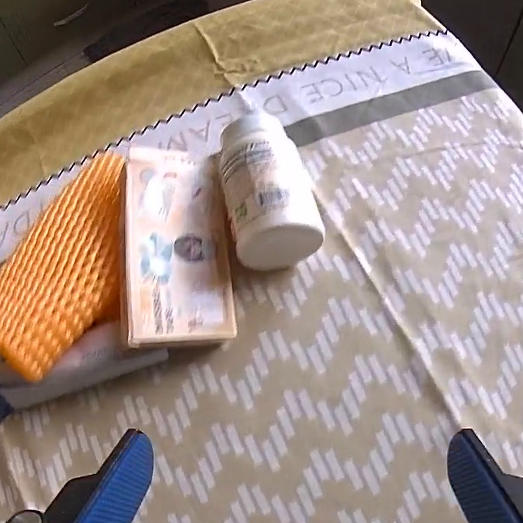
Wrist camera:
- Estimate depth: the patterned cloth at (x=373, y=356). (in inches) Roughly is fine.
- Roughly 9 inches from the viewpoint.
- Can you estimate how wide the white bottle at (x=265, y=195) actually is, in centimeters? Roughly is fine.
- Looks like 5 centimeters.
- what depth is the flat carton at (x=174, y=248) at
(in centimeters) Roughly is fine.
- About 21 centimeters.
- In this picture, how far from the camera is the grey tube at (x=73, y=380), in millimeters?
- Around 206 millimeters.
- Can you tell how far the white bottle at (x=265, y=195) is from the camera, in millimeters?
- Estimated at 201 millimeters.
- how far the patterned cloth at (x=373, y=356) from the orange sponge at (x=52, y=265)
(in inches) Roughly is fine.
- Straight line: 7 inches.
